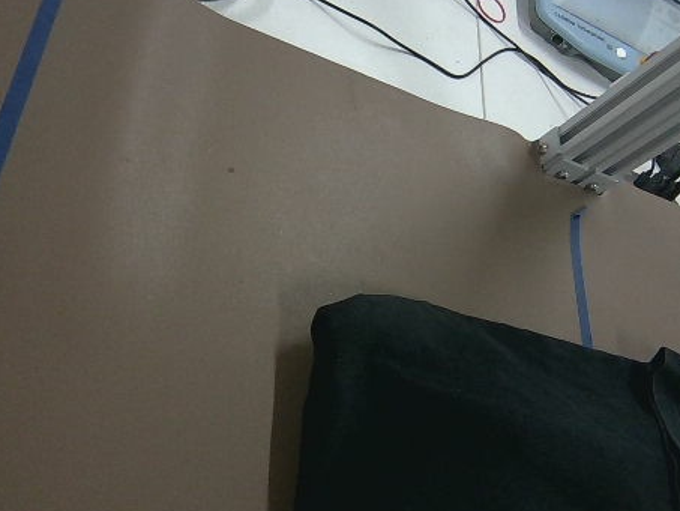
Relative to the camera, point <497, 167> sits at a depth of 528 mm.
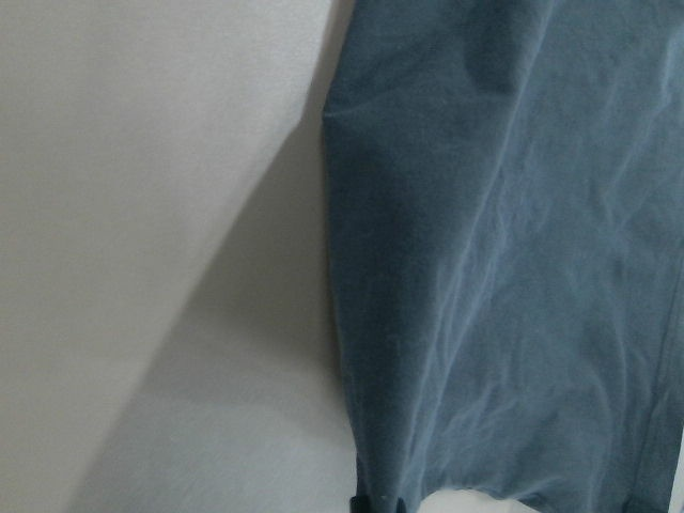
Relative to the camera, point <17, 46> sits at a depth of 142 mm.
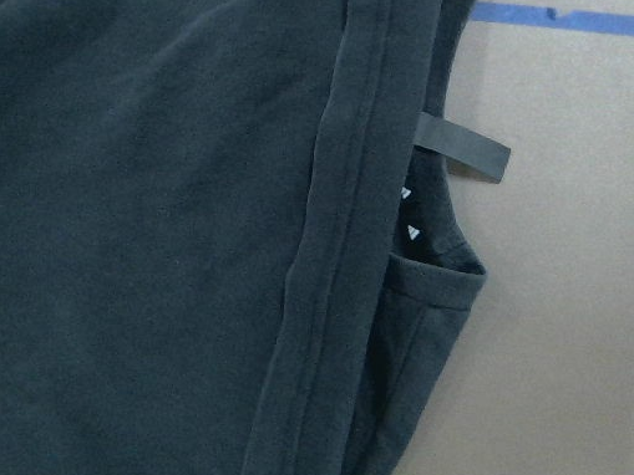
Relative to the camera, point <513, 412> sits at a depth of 231 mm.
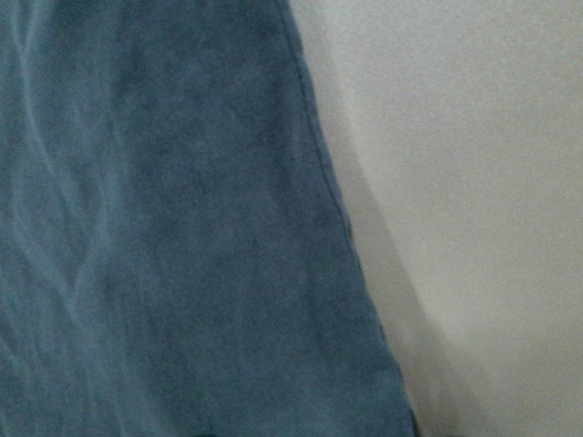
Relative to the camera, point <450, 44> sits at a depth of 119 mm.
